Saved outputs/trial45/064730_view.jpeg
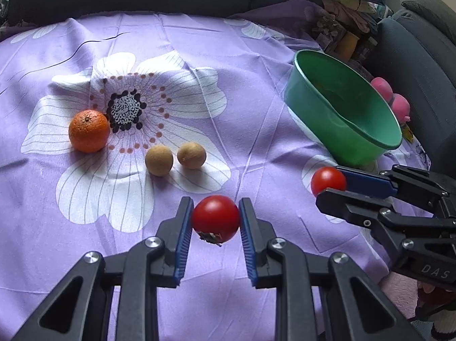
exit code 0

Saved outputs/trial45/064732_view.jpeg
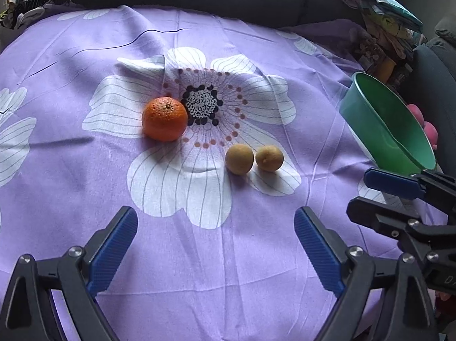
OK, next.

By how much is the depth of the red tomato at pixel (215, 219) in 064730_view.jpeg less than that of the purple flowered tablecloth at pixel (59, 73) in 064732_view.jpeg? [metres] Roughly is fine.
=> 0.10 meters
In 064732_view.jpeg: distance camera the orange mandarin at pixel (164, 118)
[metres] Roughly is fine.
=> 0.17 meters
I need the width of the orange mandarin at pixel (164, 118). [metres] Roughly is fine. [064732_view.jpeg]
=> 0.04 meters
